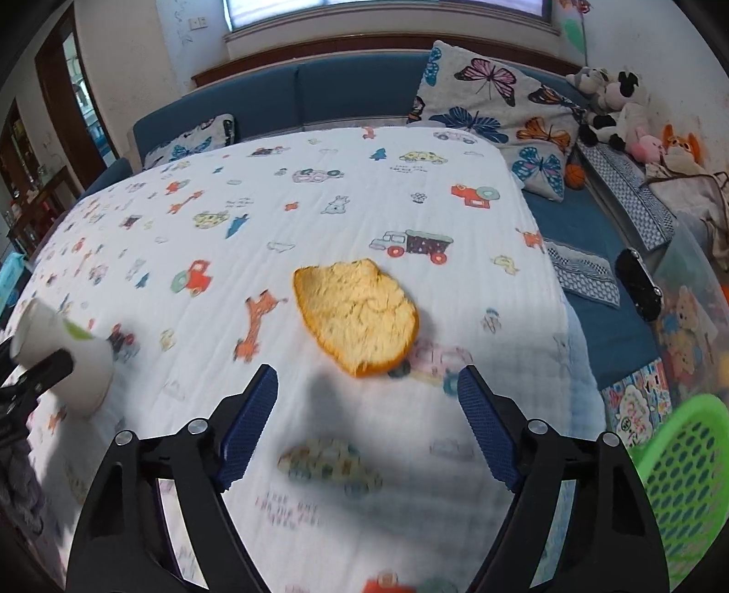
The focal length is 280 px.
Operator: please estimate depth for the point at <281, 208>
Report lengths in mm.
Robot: 234 millimeters
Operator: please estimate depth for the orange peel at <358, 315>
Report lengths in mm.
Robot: 146 millimeters
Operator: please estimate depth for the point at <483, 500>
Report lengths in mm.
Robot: 96 millimeters
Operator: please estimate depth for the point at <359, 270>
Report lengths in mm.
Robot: 164 millimeters
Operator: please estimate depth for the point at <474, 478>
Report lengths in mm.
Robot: 104 millimeters
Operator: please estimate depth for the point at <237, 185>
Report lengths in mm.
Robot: 273 millimeters
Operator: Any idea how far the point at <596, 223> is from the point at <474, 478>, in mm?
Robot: 883 millimeters
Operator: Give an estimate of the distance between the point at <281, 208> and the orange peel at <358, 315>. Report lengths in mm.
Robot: 142 millimeters
